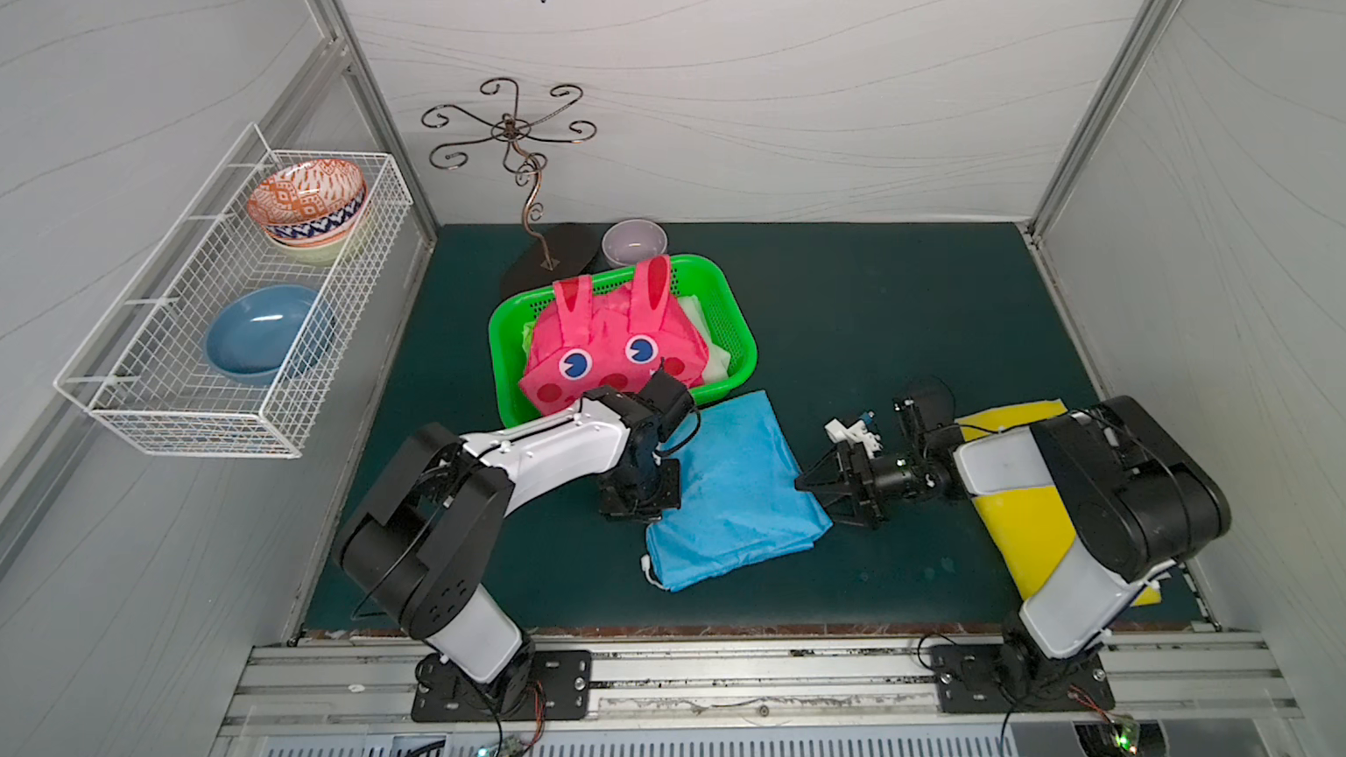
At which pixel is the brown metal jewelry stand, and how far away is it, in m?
(515, 134), 0.923 m
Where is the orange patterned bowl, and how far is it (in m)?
(304, 203), 0.747 m
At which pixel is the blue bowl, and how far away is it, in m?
(250, 333), 0.673 m
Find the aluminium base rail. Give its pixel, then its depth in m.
(288, 688), 0.764 m
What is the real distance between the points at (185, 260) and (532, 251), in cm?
54.6
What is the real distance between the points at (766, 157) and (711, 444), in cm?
53.1
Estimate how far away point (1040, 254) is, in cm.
125.7
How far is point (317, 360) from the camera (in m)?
0.63
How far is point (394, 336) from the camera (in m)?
1.13
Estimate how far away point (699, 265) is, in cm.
106.4
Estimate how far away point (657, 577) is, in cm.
82.4
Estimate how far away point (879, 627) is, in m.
0.80
